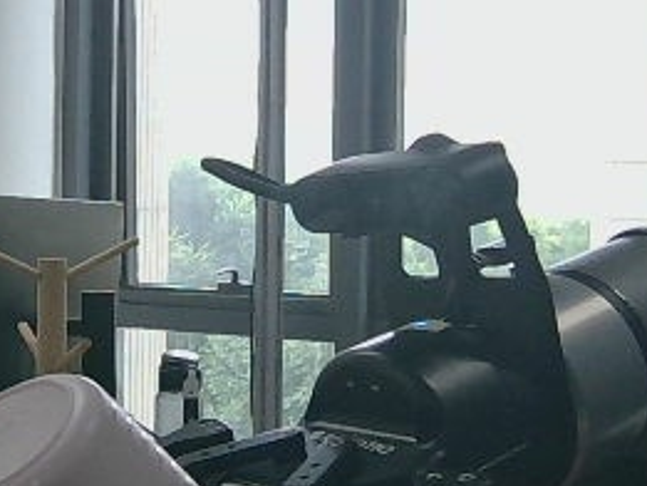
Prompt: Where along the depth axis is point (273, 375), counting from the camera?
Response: About 153.0cm

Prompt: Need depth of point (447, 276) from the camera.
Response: About 41.6cm

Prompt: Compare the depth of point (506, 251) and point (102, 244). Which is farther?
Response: Point (102, 244)

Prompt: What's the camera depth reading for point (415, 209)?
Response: About 39.2cm

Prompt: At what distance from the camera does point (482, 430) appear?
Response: About 39.1cm

